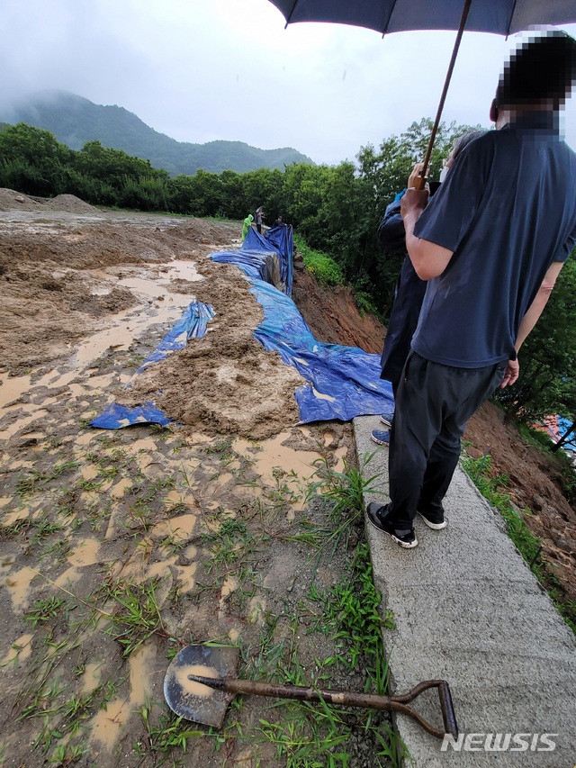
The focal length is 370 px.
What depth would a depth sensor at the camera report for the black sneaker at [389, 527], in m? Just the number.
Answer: 1.5
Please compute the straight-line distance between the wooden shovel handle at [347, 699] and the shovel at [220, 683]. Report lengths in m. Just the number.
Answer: 0.4
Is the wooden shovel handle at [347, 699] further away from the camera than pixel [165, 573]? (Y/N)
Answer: N
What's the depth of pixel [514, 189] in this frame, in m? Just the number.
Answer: 1.1
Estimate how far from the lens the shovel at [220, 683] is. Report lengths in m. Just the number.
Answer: 1.2
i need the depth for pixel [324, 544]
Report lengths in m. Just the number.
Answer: 1.7
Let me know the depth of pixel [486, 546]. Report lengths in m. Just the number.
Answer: 1.6
